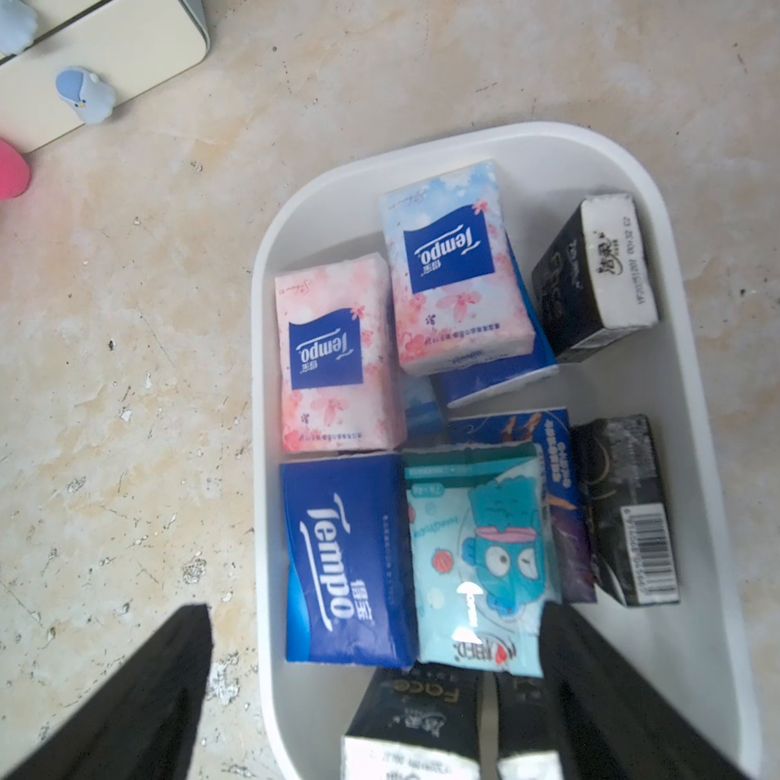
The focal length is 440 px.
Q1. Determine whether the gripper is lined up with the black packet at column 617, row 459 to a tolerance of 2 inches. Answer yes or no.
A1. No.

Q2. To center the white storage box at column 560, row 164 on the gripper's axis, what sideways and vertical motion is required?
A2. Shift 8.1 centimetres to the right and 8.2 centimetres up.

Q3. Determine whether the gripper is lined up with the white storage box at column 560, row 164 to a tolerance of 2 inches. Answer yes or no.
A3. No.

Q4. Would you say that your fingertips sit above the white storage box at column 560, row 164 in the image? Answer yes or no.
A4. No.

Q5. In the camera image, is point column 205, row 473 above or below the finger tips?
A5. In the camera image, point column 205, row 473 is above the finger tips.

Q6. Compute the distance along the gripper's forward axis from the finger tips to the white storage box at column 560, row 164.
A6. I'd say 13.5 centimetres.

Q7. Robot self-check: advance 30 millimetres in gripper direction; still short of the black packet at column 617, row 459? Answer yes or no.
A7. Yes.

